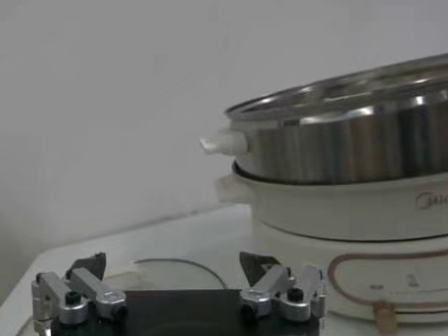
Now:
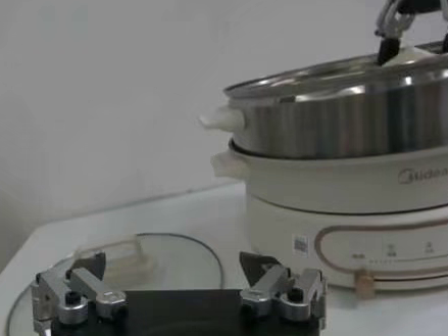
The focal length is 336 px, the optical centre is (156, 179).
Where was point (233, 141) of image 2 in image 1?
[236, 164]
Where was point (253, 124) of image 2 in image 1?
[256, 147]
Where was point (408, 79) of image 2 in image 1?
[419, 98]
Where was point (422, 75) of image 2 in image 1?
[434, 94]
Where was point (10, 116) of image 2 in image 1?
[11, 143]
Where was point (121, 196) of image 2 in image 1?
[125, 220]
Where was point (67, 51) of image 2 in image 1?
[67, 76]
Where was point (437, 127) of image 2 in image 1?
out of view
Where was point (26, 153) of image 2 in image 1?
[27, 179]
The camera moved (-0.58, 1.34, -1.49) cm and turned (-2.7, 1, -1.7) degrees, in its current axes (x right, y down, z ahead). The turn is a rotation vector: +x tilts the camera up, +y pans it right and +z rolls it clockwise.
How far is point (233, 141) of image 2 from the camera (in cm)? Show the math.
Same point in image 1: (236, 164)
Lens distortion: small
Corrected for the turn = (236, 164) rotated by (2.7, -1, 1.7) degrees = (231, 150)
Shift in y = 150 - 141 = 9 px, too small to triangulate
Estimated depth ~ 43.6 cm
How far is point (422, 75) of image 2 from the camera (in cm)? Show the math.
Same point in image 1: (434, 94)
Lens distortion: too large to triangulate
Estimated depth ~ 25.7 cm
